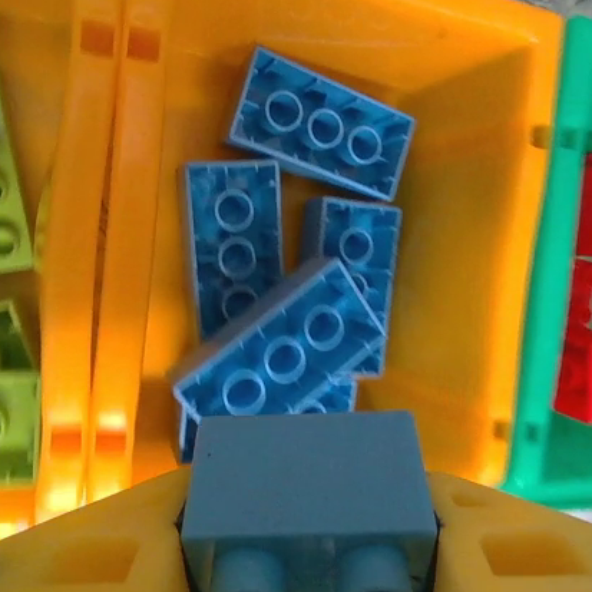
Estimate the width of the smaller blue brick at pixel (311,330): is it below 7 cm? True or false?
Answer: true
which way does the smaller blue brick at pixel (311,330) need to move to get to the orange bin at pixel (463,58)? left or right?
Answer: right
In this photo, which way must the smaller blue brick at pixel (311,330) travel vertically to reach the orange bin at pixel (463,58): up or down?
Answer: up
